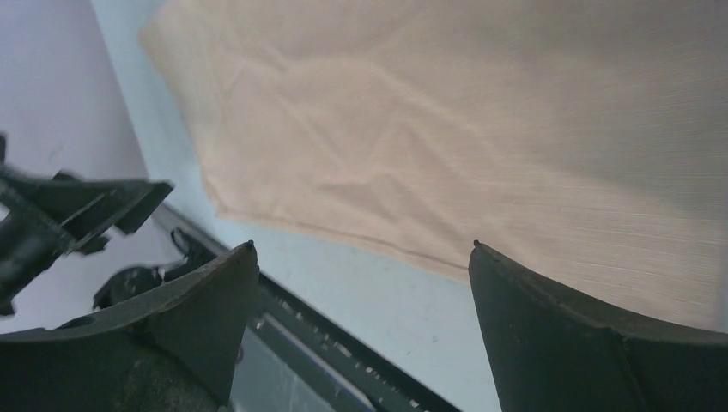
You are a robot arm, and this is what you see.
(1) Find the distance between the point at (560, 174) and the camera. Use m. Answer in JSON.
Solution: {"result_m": 0.165}
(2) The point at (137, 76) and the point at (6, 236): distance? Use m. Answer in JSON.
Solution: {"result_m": 0.300}
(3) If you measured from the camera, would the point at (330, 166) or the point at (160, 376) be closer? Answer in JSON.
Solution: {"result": "point at (160, 376)"}
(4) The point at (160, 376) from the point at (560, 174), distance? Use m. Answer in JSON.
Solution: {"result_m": 0.165}
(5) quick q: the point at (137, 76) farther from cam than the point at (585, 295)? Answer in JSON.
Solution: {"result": true}
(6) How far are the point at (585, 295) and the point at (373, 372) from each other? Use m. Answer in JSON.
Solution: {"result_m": 0.296}
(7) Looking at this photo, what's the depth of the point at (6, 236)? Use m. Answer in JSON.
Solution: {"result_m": 0.341}
